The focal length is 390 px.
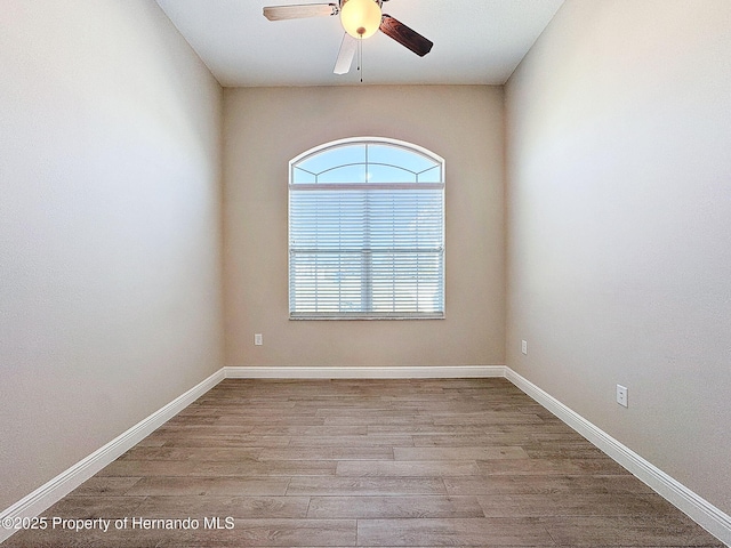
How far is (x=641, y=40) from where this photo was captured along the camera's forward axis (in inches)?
77.0

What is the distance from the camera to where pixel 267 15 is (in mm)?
2201

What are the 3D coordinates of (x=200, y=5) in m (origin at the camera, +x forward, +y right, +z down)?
(2.71, -1.16, -1.89)

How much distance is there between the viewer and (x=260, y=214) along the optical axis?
3.92 m

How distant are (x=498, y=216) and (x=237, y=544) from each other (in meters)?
3.44

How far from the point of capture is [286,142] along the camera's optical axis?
3914mm

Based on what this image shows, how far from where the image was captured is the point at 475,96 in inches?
153

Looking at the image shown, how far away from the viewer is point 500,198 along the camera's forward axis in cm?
391

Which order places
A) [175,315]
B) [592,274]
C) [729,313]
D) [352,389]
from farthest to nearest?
[352,389]
[175,315]
[592,274]
[729,313]

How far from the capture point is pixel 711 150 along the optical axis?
1.57 m

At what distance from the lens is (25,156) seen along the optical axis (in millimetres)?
1652

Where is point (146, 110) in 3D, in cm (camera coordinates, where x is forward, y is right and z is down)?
(258, -146, -110)

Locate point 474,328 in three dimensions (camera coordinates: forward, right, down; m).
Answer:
(3.92, 1.11, 0.55)

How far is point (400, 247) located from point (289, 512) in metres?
2.74

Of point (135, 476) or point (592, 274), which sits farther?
point (592, 274)

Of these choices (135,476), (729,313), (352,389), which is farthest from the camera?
(352,389)

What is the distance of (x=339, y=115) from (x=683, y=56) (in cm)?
283

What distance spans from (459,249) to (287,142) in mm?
2061

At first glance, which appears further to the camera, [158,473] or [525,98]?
[525,98]

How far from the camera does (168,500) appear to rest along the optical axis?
177 centimetres

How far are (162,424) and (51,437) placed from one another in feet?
3.20

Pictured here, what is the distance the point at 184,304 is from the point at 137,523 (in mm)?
1744

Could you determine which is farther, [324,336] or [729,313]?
[324,336]
